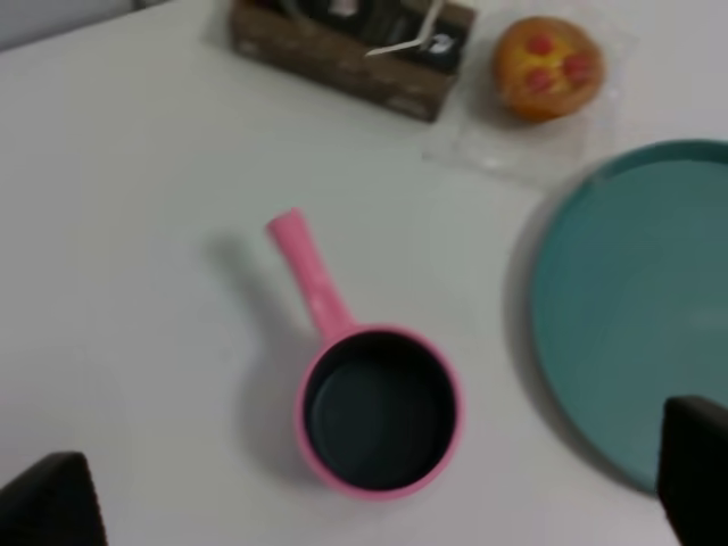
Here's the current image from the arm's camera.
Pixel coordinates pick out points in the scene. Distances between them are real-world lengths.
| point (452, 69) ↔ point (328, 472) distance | 26 cm. |
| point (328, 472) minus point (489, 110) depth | -12 cm. |
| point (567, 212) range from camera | 44 cm. |
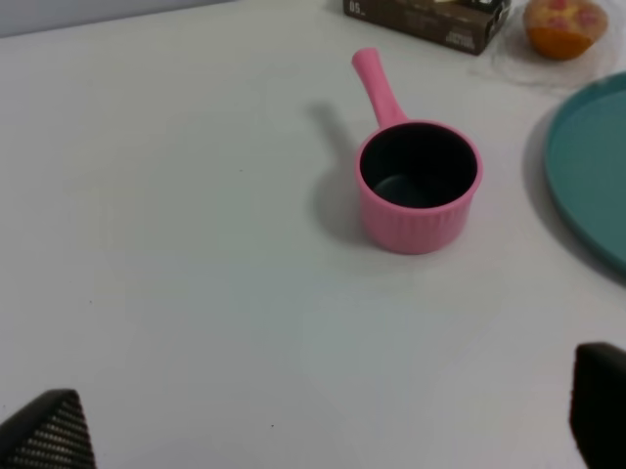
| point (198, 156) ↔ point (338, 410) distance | 27 cm. |
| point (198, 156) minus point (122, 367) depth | 13 cm. |
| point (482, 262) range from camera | 44 cm. |
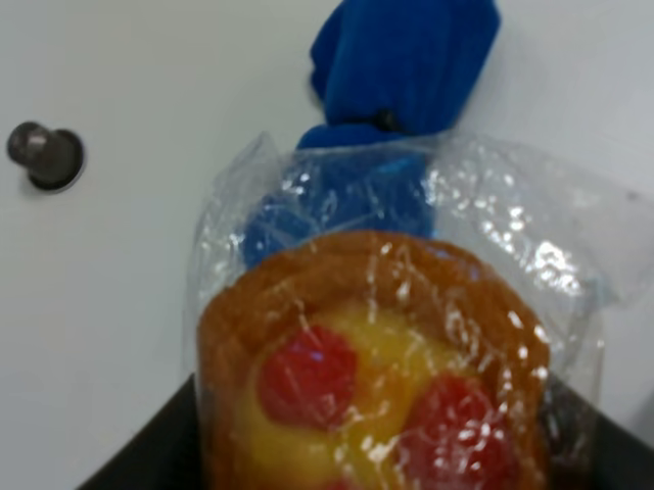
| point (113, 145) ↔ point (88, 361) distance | 12 cm. |
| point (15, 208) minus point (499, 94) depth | 6 cm. |
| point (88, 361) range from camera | 32 cm. |
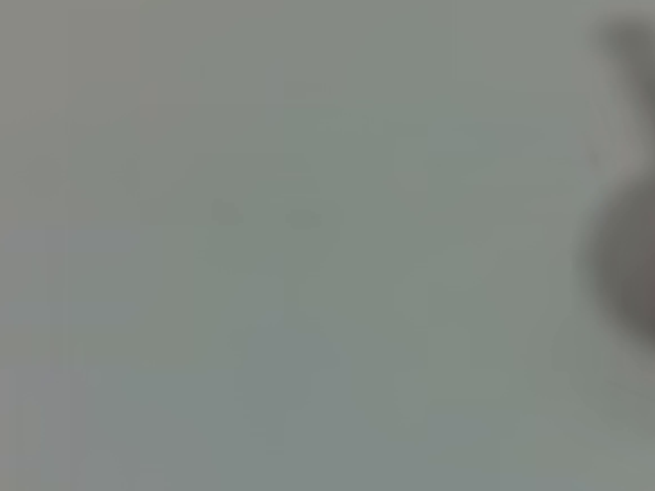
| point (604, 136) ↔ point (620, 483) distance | 16 cm. |
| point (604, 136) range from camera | 52 cm. |
